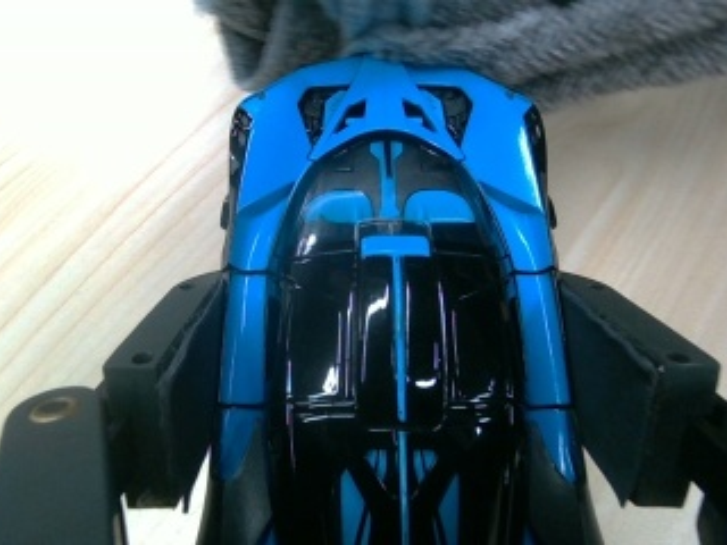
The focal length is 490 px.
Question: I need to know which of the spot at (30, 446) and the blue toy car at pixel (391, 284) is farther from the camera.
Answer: The blue toy car at pixel (391, 284)

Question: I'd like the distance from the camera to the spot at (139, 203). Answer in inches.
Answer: 7.0 in

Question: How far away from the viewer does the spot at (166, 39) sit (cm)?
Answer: 21.2 cm

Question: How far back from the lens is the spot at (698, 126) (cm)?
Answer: 19.0 cm

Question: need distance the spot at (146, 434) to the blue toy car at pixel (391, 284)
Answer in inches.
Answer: 1.6 in

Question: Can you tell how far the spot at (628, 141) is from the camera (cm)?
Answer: 18.8 cm

